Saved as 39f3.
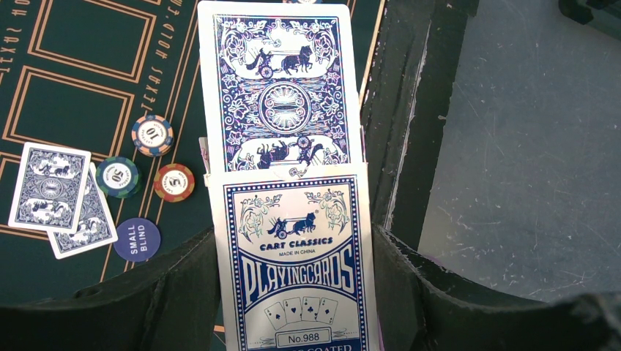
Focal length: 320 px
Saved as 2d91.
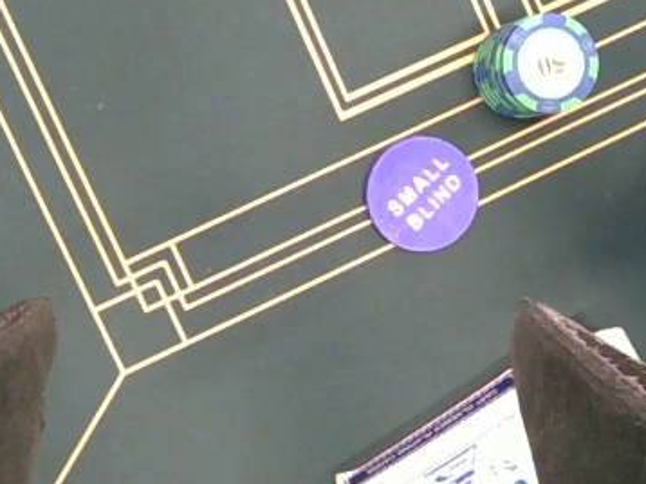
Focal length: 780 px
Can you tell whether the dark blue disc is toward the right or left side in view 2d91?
right

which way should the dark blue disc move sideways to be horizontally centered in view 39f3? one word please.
right

